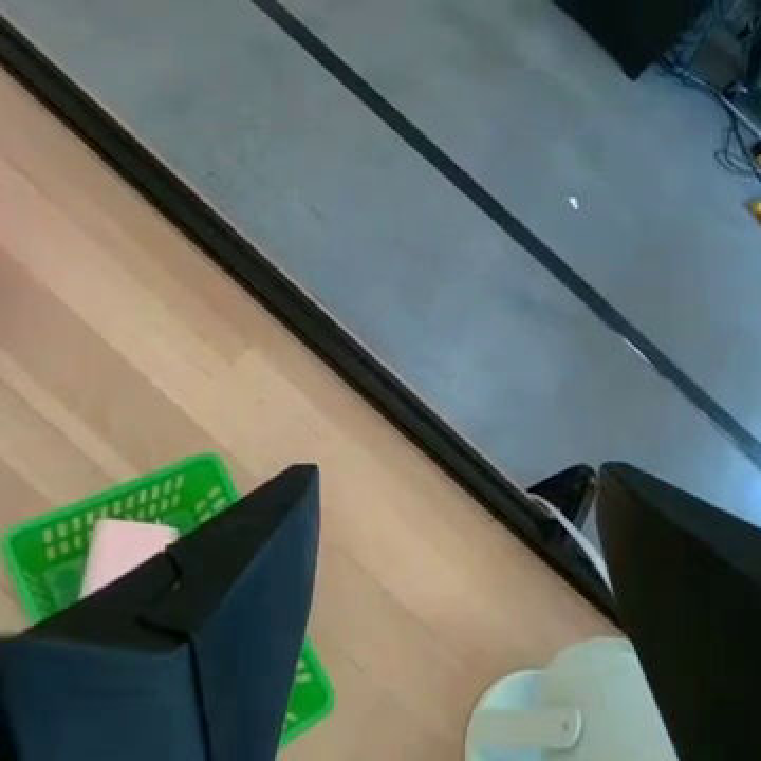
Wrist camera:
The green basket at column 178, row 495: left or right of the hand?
Left, that's it.
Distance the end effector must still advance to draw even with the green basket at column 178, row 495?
Still 23.8 centimetres.
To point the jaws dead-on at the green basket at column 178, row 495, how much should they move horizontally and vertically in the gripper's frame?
Move the gripper 13.6 centimetres to the left and 14.1 centimetres down.
